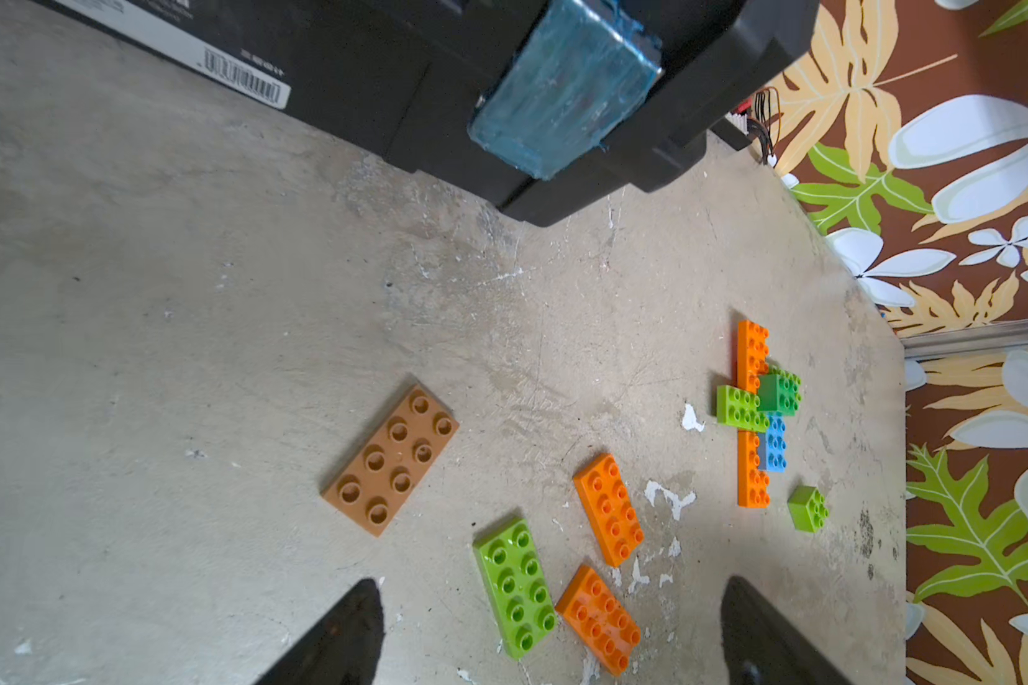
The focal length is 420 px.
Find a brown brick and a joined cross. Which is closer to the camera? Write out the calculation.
Brown brick: at (392, 461), depth ≈ 20.1 cm
Joined cross: at (755, 414), depth ≈ 37.4 cm
Comparison: 20.1 < 37.4
Closer to the camera: brown brick
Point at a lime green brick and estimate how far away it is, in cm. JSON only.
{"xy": [516, 588], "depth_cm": 23.1}
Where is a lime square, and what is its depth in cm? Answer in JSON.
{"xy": [808, 507], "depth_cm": 42.3}
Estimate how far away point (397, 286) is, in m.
0.221
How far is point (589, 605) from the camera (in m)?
0.260
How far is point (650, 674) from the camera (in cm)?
29.8
